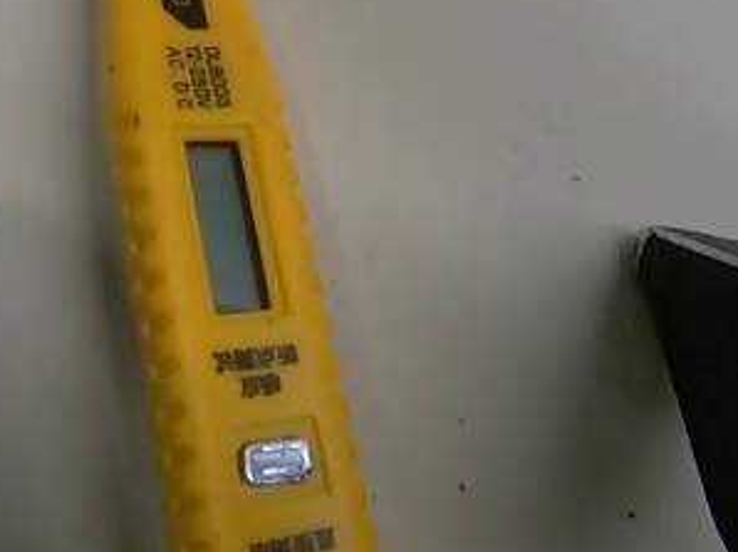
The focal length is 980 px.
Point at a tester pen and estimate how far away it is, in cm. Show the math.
Position in the image: (211, 196)
Edge pixels: (123, 203), (293, 169)
Size in the image = sqrt((293 - 123)^2 + (203 - 169)^2) = 173 px
True size: about 1.7 cm
Distance = focal length * true size / size in the image = 980 * 1.7 / 173 = 9.6 cm
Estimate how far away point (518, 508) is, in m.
0.094
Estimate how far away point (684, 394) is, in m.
0.093
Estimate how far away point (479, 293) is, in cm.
9.7
